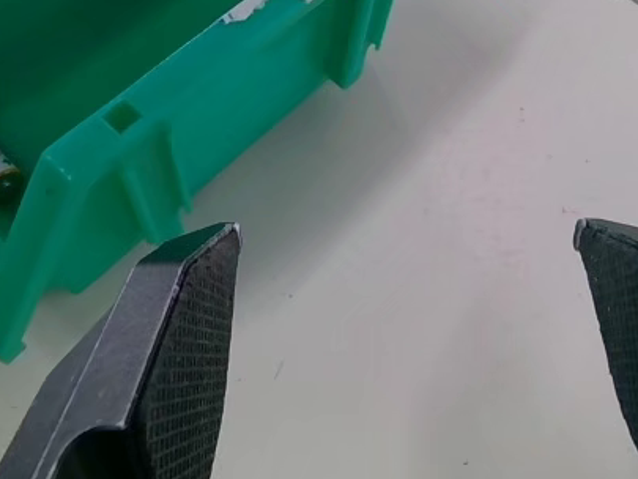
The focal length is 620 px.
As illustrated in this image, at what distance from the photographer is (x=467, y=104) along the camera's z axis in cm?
23.9

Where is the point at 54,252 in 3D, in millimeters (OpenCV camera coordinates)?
(-65, 3, 151)

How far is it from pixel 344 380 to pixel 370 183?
0.071 metres

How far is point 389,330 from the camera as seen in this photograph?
0.200 meters

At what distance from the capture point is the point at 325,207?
0.217 metres

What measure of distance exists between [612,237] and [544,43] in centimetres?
19.0

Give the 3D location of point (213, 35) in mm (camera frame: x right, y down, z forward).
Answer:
(-28, -54, 162)

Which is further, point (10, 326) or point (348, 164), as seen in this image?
point (348, 164)

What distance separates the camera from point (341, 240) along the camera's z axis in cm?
21.3

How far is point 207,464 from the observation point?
0.078m

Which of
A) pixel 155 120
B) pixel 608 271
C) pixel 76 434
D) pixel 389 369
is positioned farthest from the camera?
pixel 389 369

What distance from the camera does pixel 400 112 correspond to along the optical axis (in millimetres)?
235

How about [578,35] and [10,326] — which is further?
[578,35]

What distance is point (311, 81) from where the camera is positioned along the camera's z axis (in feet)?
0.768

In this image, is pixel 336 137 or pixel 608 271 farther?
pixel 336 137

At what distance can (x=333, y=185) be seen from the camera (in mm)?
221

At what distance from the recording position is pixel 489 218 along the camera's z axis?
0.726ft

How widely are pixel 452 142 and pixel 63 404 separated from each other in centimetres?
19.4

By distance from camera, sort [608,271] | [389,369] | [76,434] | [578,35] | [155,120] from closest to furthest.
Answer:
[76,434] → [608,271] → [155,120] → [389,369] → [578,35]

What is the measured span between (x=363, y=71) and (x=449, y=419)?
0.131 metres

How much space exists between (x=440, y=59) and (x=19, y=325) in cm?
17.8

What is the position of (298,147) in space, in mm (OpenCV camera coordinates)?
(-7, -34, 224)

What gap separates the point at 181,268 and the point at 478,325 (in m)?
0.144
